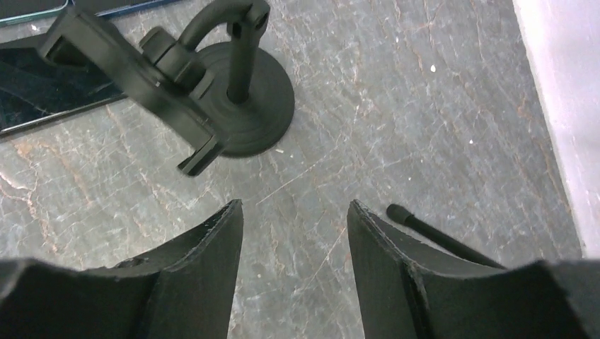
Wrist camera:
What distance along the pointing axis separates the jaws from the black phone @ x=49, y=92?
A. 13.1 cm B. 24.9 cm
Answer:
A.
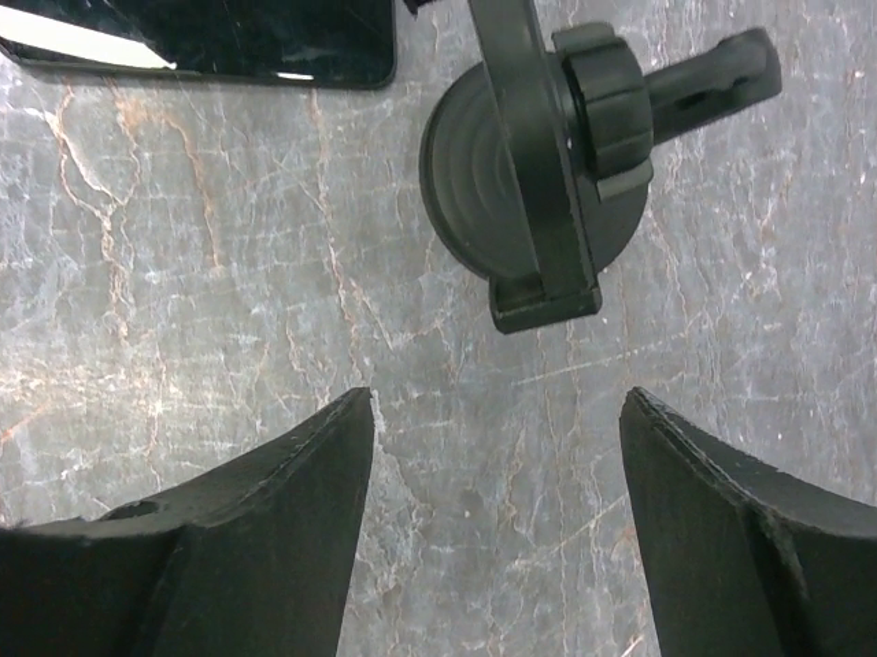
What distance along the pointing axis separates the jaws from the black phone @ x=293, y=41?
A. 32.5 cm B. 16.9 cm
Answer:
B.
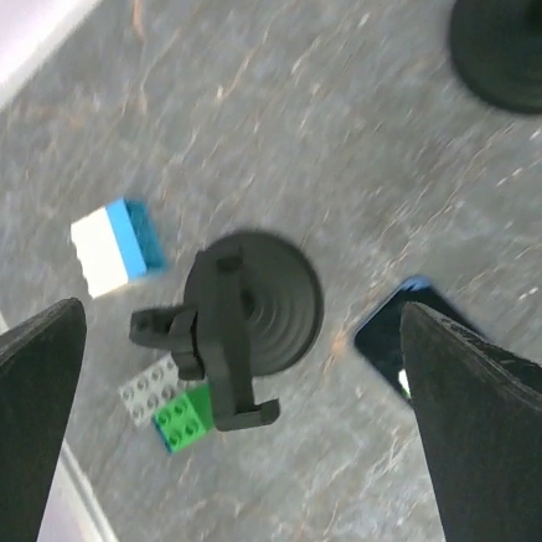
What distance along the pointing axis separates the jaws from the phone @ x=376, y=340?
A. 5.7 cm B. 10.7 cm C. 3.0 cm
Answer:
B.
